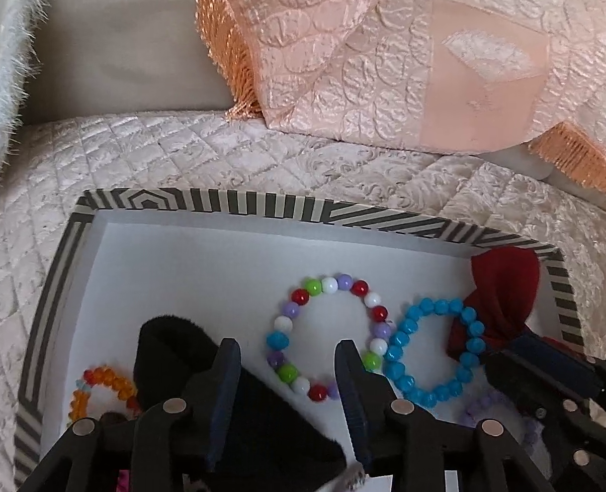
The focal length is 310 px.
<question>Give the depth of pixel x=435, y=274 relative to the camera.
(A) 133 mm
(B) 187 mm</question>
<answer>(B)</answer>
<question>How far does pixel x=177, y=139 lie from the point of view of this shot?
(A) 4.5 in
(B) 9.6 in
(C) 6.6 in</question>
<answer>(B)</answer>
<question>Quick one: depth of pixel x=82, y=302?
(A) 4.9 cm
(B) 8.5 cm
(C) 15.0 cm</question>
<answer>(C)</answer>
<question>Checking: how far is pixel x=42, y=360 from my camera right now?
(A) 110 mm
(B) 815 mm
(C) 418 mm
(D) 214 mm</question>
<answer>(A)</answer>
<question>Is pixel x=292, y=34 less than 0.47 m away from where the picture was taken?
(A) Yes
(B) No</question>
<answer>(A)</answer>
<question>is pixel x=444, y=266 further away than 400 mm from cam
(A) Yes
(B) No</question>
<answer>(B)</answer>
